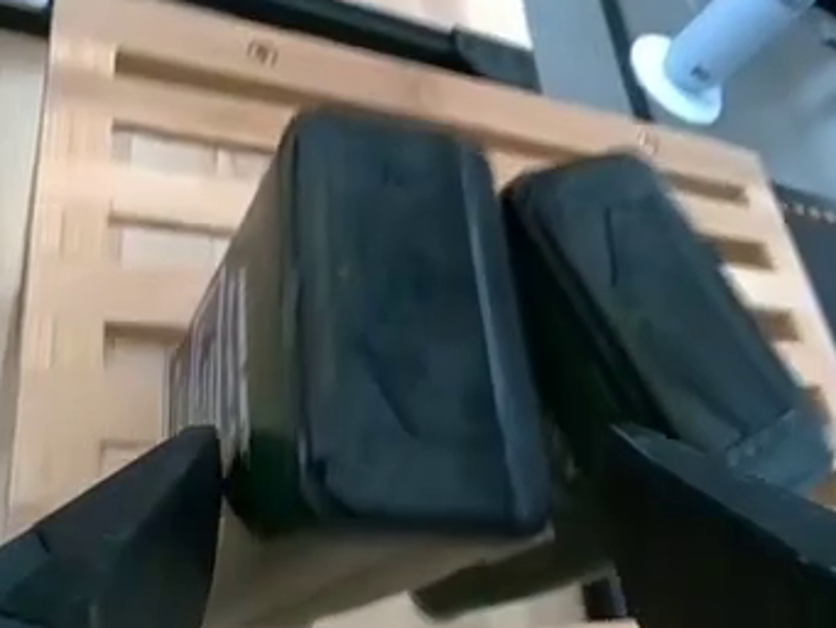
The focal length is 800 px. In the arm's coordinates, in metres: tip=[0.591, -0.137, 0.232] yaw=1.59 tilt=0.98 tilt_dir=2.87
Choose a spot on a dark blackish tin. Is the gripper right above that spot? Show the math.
Dark blackish tin: at (383, 332)
Spot straight below the gripper: (406, 467)
Offset right in the picture ≈ -0.012 m
Offset up in the picture ≈ 0.008 m
Picture right, in the arm's axes = (cos(yaw), sin(yaw)) = (cos(1.59), sin(1.59)) = (-0.019, 1.000)
Picture up, in the arm's axes = (-sin(yaw), cos(yaw)) = (-1.000, -0.019)
Move = offset right × picture right + offset up × picture up = -0.012 × (-0.019, 1.000) + 0.008 × (-1.000, -0.019) = (-0.008, -0.012) m
Target = tip + move = (0.591, -0.137) + (-0.008, -0.012) = (0.583, -0.149) m
Distance to move = √((-0.008)² + (-0.012)²) = 0.014 m
Lined up (within 0.02 m)? 0.014 < 0.02, so yes
